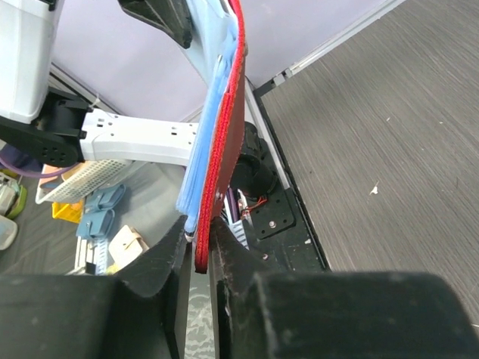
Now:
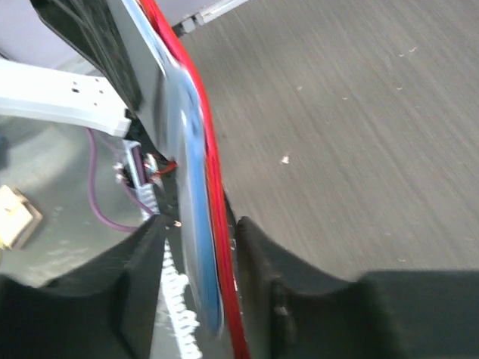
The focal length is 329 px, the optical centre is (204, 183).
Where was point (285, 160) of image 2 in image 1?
[375, 190]
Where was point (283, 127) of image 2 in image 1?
[372, 158]
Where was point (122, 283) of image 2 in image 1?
on the gripper
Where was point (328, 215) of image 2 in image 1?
[429, 246]
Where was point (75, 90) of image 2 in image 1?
[173, 133]
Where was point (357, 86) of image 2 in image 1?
[456, 108]
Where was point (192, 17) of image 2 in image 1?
[282, 72]
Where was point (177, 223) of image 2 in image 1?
[265, 256]
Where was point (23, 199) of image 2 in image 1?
[137, 235]
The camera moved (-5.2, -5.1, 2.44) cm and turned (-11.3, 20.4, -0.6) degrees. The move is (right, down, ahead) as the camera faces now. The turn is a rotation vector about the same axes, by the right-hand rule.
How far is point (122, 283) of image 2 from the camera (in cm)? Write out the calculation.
Same point in image 1: it moves with the camera, so can't triangulate
Depth ≈ 8.2 cm
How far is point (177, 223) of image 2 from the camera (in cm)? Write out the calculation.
Same point in image 1: (265, 256)
Lens distortion: small
With the camera's turn undone = (265, 256) rotated by (11.3, -20.4, 0.6) degrees = (146, 189)
Parallax in y = 189 - 223 = -34 px
Pixels from centre = 189 - 183 = 6 px
Depth = (focal length * move down - pixels from centre * move ahead) / parallax = (329 * (-5.1) - 6 * 2.44) / (-34) = (-1677.9 - 14.64) / (-34) = -1692.54 / (-34) = 49.8 cm
